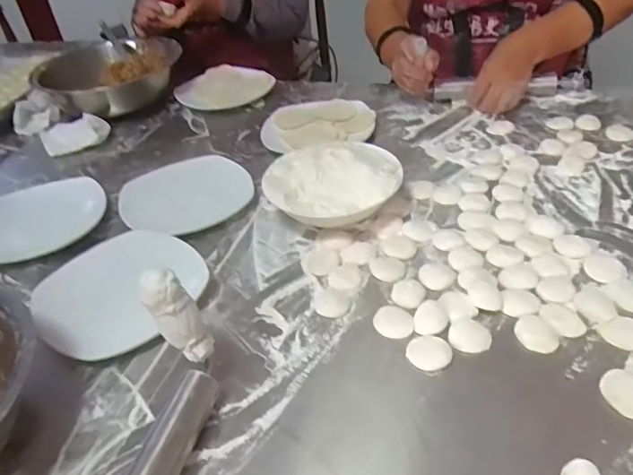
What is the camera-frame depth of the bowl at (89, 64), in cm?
100.2
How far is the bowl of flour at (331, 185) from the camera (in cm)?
66.9
